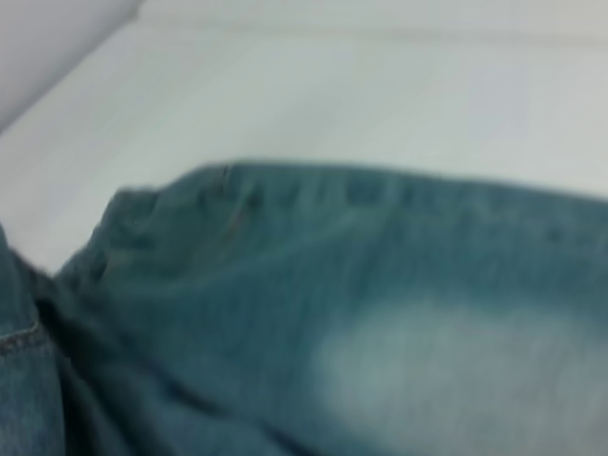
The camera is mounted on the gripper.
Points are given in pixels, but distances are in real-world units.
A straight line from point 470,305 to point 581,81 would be 6.6 inches long.
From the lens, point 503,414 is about 13.8 inches away.
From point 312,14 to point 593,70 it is 11.3 inches.
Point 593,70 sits 19.0 inches from the camera.
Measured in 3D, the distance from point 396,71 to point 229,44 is 8.5 inches.
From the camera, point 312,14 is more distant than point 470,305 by 12.0 inches.
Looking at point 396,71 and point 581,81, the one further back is point 396,71.
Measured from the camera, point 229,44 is 29.3 inches away.
